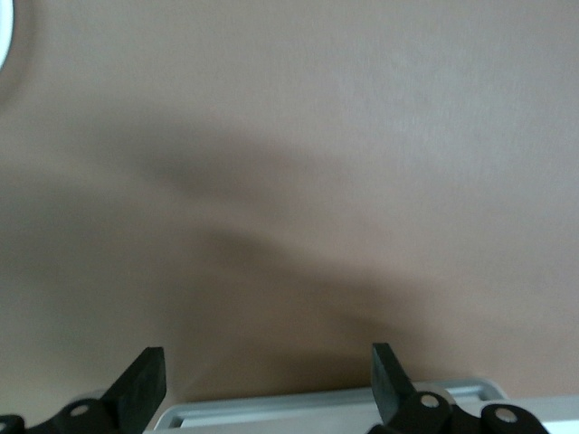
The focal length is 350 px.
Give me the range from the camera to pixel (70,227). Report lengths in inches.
10.8
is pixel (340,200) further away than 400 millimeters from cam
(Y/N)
N.
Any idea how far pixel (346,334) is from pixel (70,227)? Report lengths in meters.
0.237
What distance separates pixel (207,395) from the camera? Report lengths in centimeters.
31.3
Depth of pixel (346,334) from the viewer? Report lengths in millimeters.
288
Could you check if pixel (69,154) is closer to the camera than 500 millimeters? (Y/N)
Y.
